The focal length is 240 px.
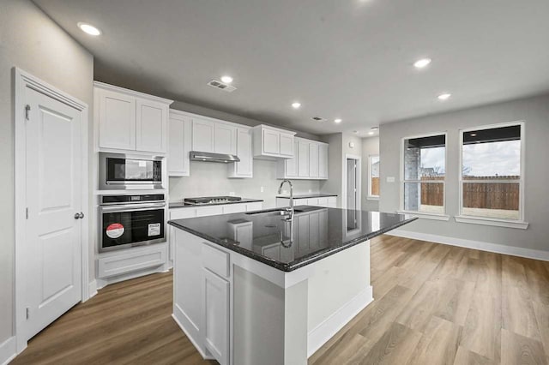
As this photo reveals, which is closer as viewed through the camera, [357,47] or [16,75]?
[16,75]

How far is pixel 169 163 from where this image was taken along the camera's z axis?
3674 mm

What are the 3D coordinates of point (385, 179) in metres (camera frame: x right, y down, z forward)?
(2.61, -0.07, 5.60)

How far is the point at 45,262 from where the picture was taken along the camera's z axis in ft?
6.58

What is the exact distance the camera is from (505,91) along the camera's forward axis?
3611 millimetres

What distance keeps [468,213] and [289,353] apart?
4.97 metres

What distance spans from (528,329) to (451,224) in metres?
3.03

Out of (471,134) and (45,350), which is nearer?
(45,350)

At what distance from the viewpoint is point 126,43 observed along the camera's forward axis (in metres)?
2.38

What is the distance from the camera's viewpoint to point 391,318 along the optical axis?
7.08ft

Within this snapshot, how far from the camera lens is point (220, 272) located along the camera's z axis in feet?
4.86

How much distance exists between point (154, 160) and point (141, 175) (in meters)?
0.27

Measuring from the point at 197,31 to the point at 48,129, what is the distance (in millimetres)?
1552

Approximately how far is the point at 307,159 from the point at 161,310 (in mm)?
4756

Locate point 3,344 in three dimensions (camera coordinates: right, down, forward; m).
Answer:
(-1.82, 1.09, 1.60)

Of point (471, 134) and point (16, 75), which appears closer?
point (16, 75)

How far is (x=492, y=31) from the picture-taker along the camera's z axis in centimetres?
217

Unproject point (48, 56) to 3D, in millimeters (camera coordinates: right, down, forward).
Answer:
(-1902, -1065, 2004)

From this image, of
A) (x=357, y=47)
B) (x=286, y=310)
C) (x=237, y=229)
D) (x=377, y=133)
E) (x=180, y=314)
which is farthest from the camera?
(x=377, y=133)

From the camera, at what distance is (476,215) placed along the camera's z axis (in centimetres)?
444

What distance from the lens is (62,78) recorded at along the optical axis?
2164mm

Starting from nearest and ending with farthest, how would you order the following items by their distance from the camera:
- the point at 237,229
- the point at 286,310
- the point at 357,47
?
the point at 286,310 → the point at 237,229 → the point at 357,47

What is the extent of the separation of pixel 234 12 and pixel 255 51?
2.00ft
